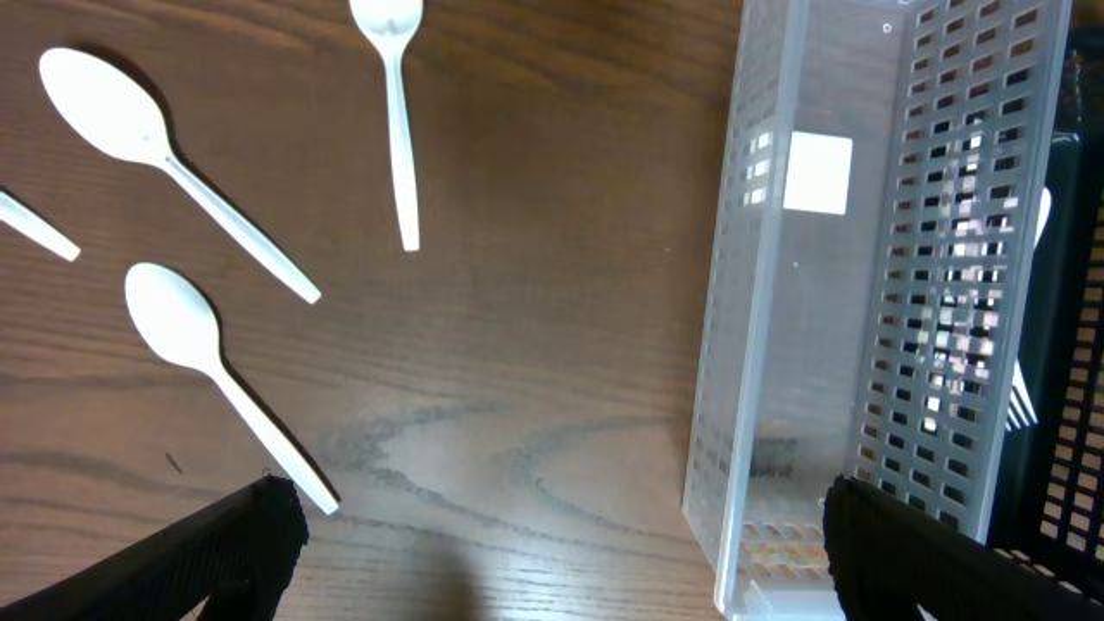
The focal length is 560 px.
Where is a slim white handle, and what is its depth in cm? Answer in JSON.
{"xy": [232, 221], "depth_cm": 29.7}
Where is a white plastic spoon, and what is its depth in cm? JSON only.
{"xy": [21, 218], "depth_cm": 28.4}
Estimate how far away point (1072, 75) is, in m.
0.333
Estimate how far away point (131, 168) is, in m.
0.289
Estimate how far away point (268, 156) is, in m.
0.297
